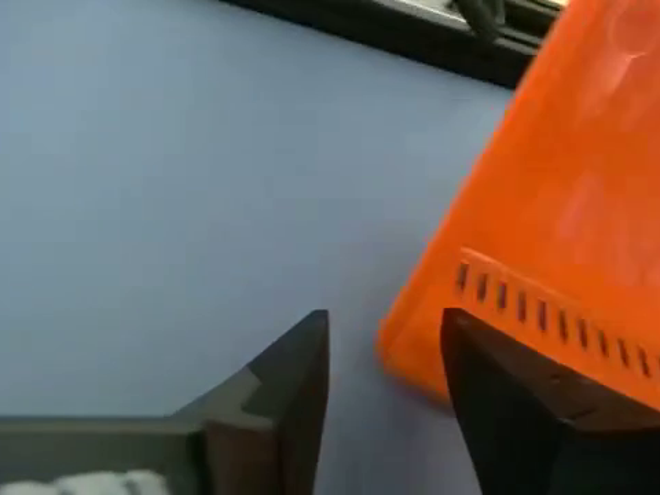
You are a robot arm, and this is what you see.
Question: the depth at point (69, 451)?
1) 3.6 centimetres
2) 5.1 centimetres
3) 7.4 centimetres
4) 10.6 centimetres
Answer: 1

Question: For this image, determine the depth of point (344, 264).
1) 13.0 centimetres
2) 21.5 centimetres
Answer: 1

Question: checking depth order, point (26, 112) or point (197, 314) nearer the camera?
1) point (197, 314)
2) point (26, 112)
Answer: 1

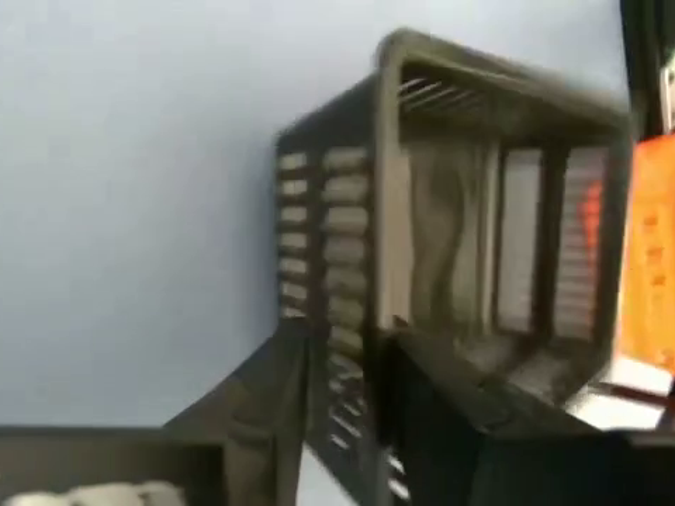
Question: the depth at point (512, 225)?
1) 59.0 centimetres
2) 20.2 centimetres
3) 34.5 centimetres
4) 11.8 centimetres
Answer: 2

Question: For this image, determine the depth of point (58, 363).
1) 2.2 centimetres
2) 3.7 centimetres
3) 6.1 centimetres
4) 10.0 centimetres
Answer: 4

Question: checking depth order, point (419, 409) or point (627, 273) nearer the camera?
1) point (627, 273)
2) point (419, 409)
Answer: 2

